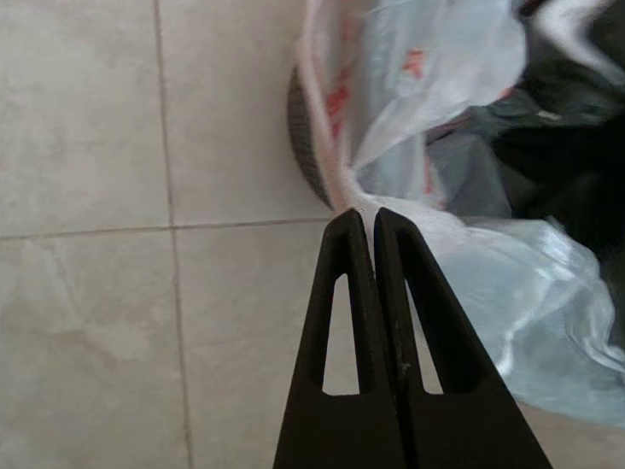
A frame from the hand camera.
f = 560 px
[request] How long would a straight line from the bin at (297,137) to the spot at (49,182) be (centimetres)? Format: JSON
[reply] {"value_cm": 18.9}
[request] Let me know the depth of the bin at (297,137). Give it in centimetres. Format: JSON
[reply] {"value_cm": 43.5}
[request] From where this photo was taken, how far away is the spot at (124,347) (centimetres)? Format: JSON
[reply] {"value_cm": 45.2}
